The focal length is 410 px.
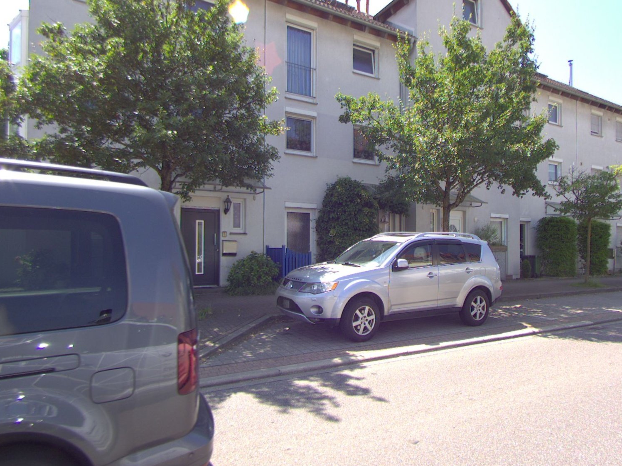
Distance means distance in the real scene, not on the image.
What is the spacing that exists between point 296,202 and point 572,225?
13.9 m

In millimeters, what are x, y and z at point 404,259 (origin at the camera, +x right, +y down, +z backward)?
(1546, 411, -6652)

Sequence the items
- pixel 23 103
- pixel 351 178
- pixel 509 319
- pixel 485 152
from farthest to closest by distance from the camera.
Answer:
pixel 351 178, pixel 485 152, pixel 509 319, pixel 23 103

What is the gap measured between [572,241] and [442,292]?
13.3 metres

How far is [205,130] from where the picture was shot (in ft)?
20.8

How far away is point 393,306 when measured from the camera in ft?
21.5

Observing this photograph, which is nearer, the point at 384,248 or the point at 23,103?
the point at 23,103

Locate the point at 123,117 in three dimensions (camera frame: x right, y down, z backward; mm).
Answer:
(-2679, -1589, -6020)

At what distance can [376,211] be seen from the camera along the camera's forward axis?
1392 centimetres

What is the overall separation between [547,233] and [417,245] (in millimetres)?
12375

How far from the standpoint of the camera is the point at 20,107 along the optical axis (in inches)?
223

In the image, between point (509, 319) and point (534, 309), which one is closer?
point (509, 319)

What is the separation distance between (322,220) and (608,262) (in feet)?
58.3

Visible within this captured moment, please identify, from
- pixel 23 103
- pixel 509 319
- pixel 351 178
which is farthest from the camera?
pixel 351 178

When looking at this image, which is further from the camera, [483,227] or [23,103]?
[483,227]

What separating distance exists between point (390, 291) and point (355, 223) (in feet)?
17.4

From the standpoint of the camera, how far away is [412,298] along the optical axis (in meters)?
6.83

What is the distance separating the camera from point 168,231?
7.04 ft

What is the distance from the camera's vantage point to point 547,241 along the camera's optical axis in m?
16.9

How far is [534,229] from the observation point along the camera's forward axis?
17444mm

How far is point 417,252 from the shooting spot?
24.6ft

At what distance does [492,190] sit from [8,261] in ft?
53.9

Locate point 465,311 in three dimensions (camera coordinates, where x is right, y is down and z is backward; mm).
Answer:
(2901, 1409, -7516)
